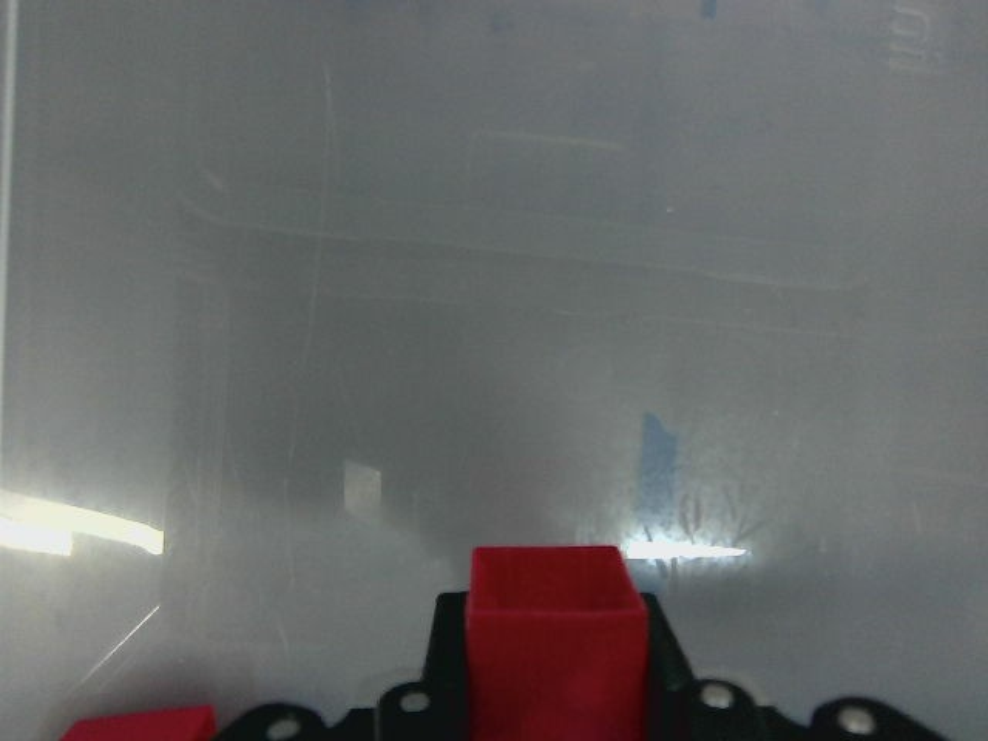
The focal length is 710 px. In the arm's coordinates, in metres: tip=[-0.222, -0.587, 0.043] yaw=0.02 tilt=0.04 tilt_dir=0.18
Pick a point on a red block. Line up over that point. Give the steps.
Red block: pixel (558, 616)
Where the gripper would land: (553, 629)
Error right in the image ≈ -0.004 m
Error up in the image ≈ 0.018 m
Image right, in the arm's axes = (cos(yaw), sin(yaw)) = (cos(0.02), sin(0.02)) = (1.000, 0.020)
Image up, in the arm's axes = (-sin(yaw), cos(yaw)) = (-0.020, 1.000)
Move = error right * image right + error up * image up = -0.004 * (1.000, 0.020) + 0.018 * (-0.020, 1.000) = (-0.004, 0.018) m
Target = tip + move = (-0.222, -0.587) + (-0.004, 0.018) = (-0.226, -0.569) m
Distance to move = sqrt((-0.004)^2 + 0.018^2) = 0.018 m
Lined up before moving (within 0.02 m)? 0.018 < 0.02, so yes
